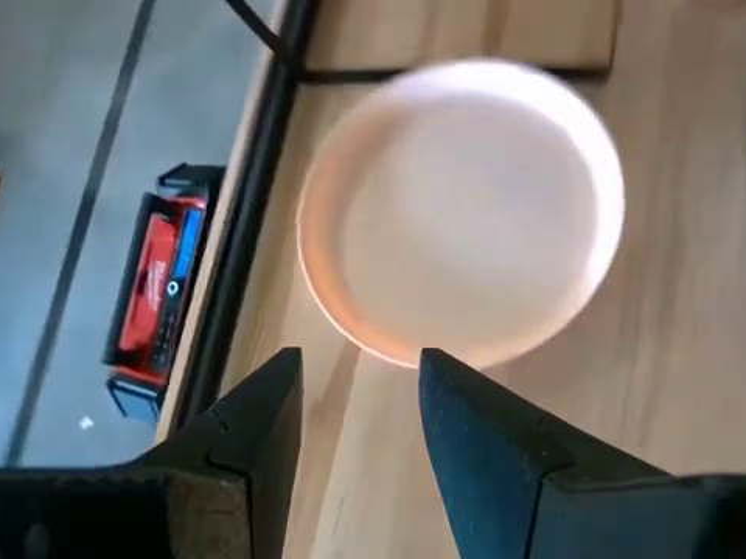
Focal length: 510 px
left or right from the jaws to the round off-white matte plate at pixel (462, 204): Right
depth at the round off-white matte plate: 31 cm
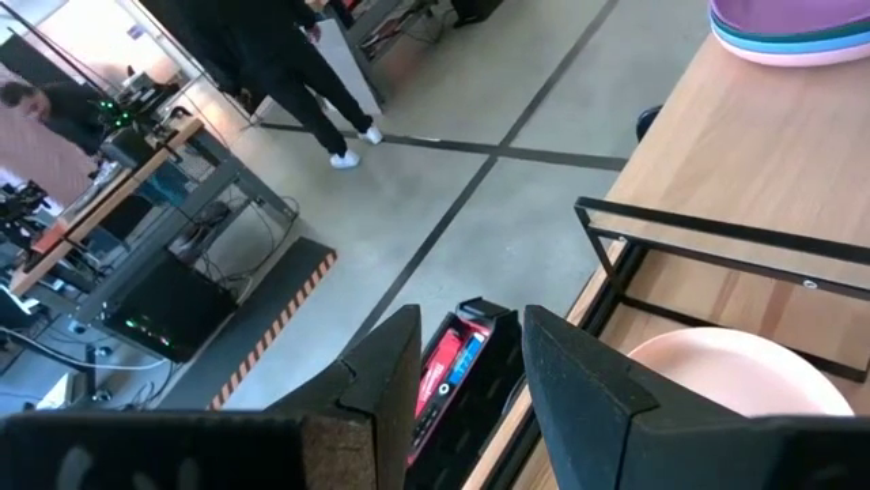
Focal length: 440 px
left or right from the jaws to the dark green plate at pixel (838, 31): Right
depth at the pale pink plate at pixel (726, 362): 41 cm
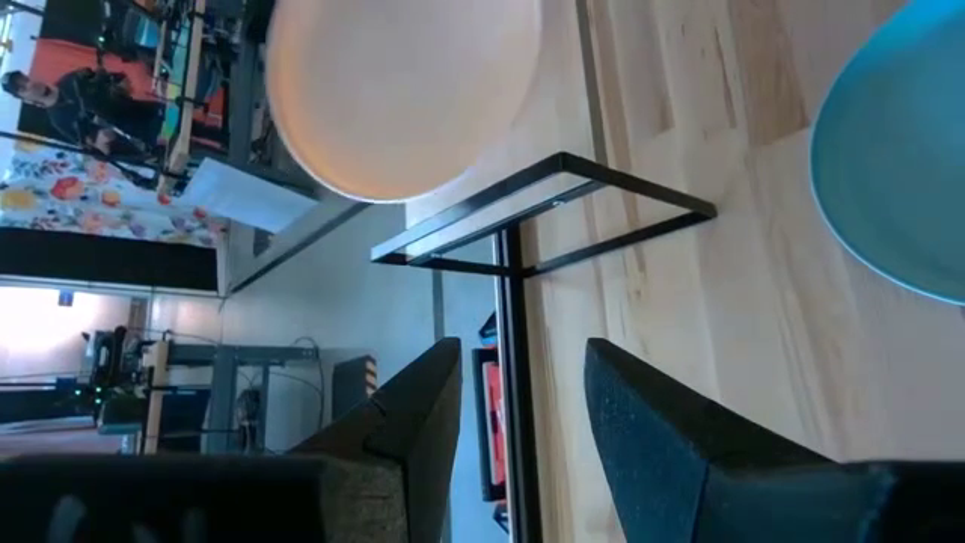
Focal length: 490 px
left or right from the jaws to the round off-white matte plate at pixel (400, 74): Left
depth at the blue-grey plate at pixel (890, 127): 29 cm
